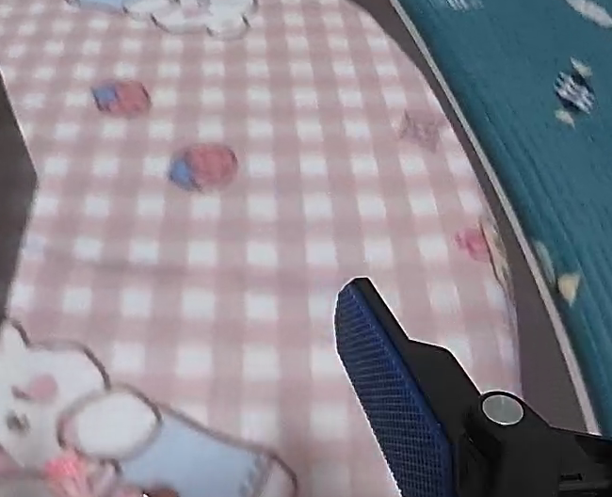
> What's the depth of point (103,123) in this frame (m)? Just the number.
0.276
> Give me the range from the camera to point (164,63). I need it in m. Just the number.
0.307
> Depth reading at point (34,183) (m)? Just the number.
0.245
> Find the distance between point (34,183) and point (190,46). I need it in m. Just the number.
0.129
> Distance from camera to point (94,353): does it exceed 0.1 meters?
yes
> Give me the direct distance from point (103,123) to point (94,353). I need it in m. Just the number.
0.127
